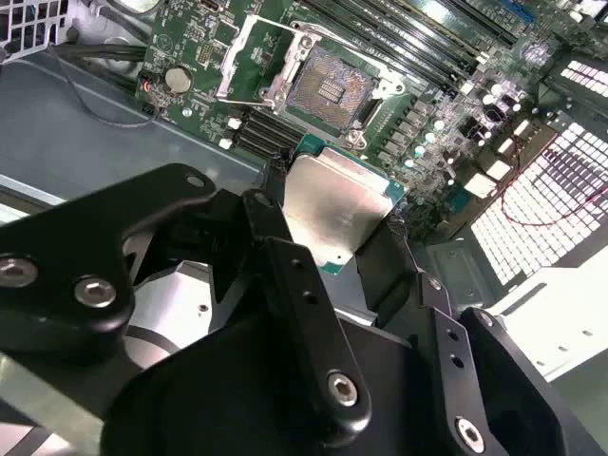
**Need the closer of the spot at (x=100, y=152) and the spot at (x=110, y=75) to the camera.
Options: the spot at (x=110, y=75) | the spot at (x=100, y=152)**
the spot at (x=100, y=152)

**Could you estimate how far the spot at (x=21, y=208) is from the camera?
Options: 5.5cm | 2.8cm | 20.3cm | 10.5cm**
20.3cm

**Is the spot at (x=71, y=64) or is the spot at (x=326, y=372) the farther one from the camera?
Options: the spot at (x=71, y=64) | the spot at (x=326, y=372)**
the spot at (x=71, y=64)

